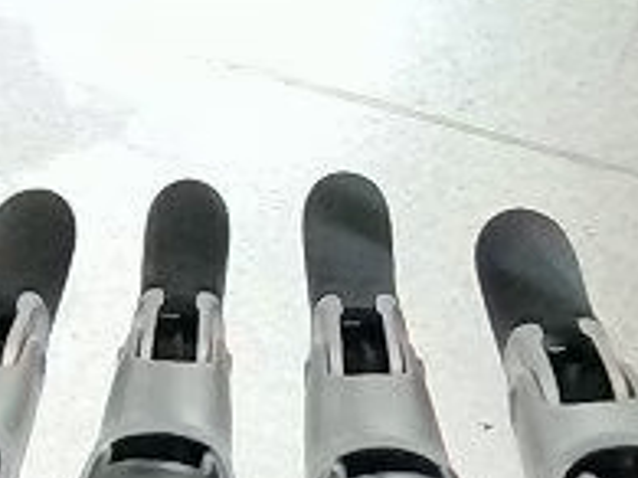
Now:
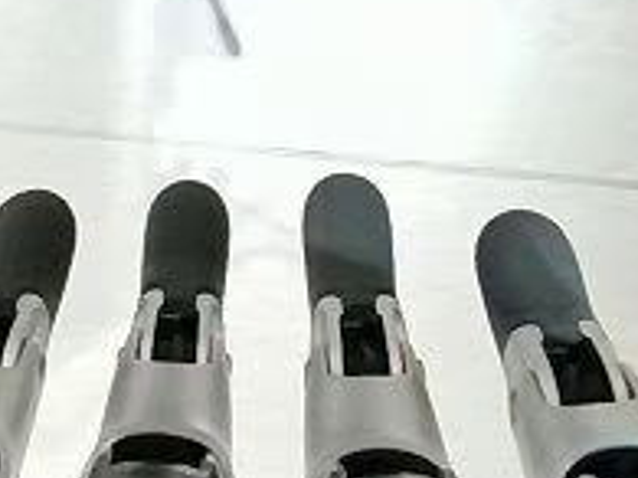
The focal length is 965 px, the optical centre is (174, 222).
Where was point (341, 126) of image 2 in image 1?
[182, 19]
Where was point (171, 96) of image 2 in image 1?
out of view
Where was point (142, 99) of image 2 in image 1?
out of view
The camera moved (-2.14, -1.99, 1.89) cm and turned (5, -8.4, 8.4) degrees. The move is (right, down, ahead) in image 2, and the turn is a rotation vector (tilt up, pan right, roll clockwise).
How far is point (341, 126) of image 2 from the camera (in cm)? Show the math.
Match in image 1: (182, 19)
Lens distortion: small
Without the rotation = (182, 19) rotated by (-5, 8.4, -8.4) degrees = (299, 95)
Parallax in x = 299 - 341 = -42 px
Pixels from centre = 299 - 174 = 125 px
Depth = (focal length * move right - pixels from centre * move ahead) / parallax = (965 * (-2.14) - 125 * 1.89) / (-42) = (-2065.1 - 236.25) / (-42) = -2301.35 / (-42) = 54.8 cm
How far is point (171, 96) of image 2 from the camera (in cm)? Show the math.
Match in image 1: out of view, so can't triangulate
Estimated depth ~ 55.3 cm
